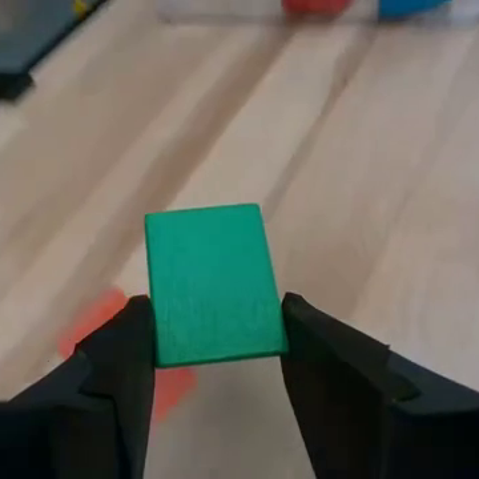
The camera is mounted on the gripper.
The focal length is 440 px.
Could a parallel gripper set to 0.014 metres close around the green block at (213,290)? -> No.
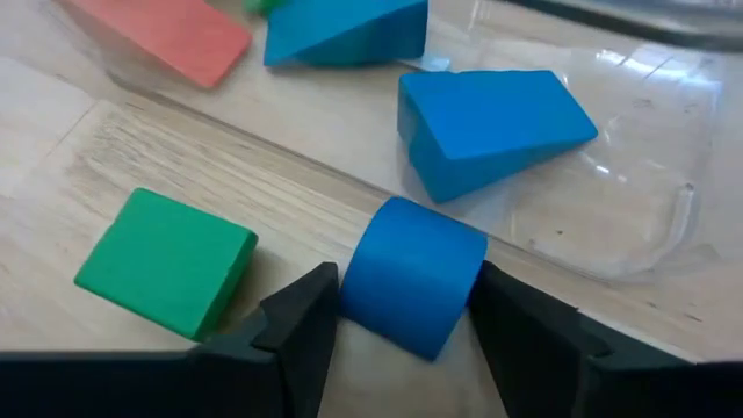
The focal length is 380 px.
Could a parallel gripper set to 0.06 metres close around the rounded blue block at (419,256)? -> Yes.
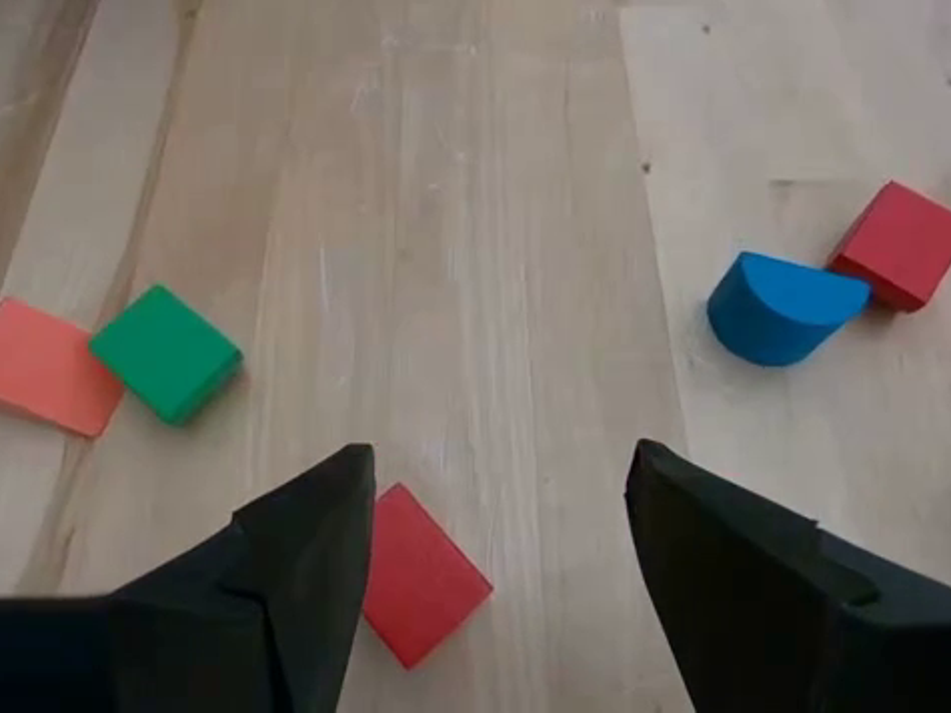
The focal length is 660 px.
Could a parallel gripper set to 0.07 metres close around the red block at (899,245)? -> Yes.
